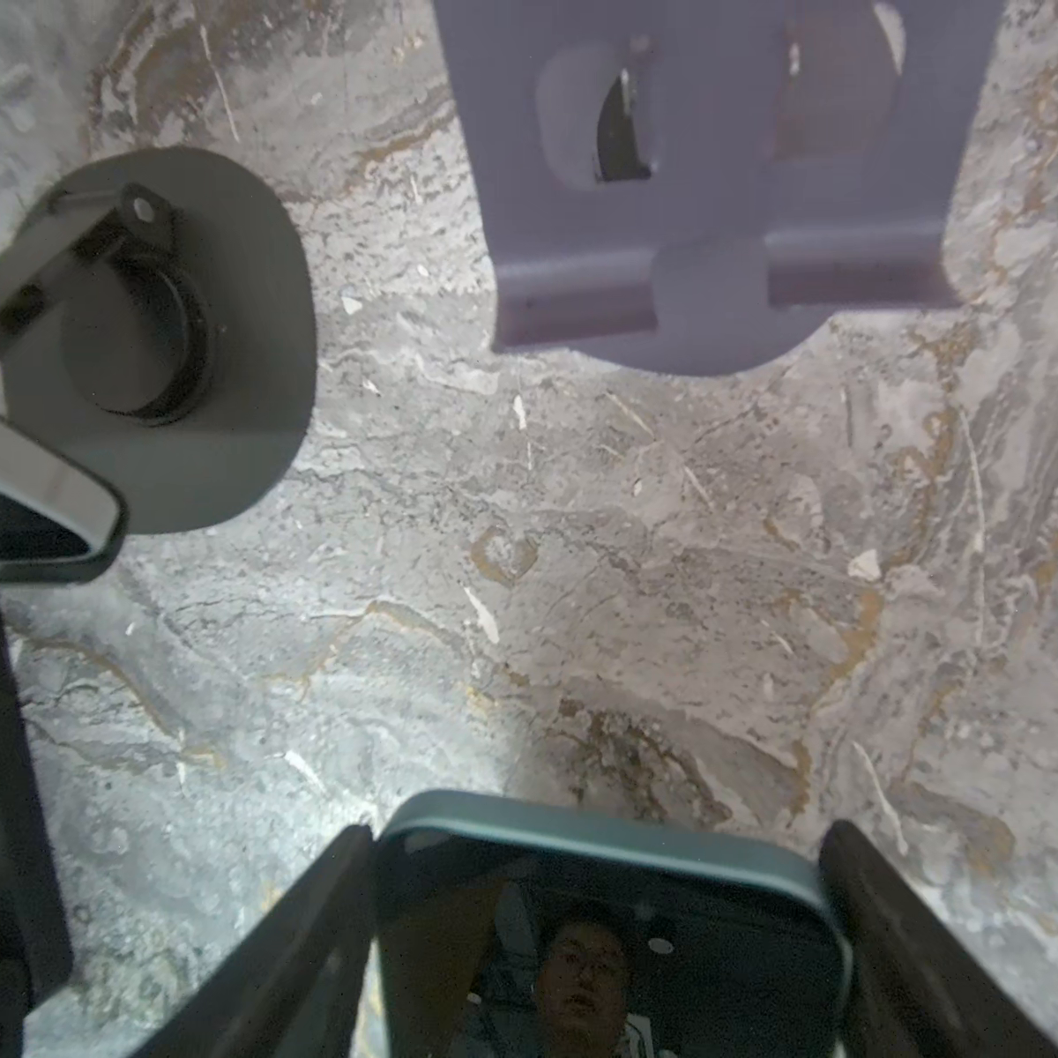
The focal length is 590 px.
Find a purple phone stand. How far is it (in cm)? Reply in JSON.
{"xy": [715, 152], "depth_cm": 7.1}
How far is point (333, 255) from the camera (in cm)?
13.3
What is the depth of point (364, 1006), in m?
0.13
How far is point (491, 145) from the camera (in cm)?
7.2
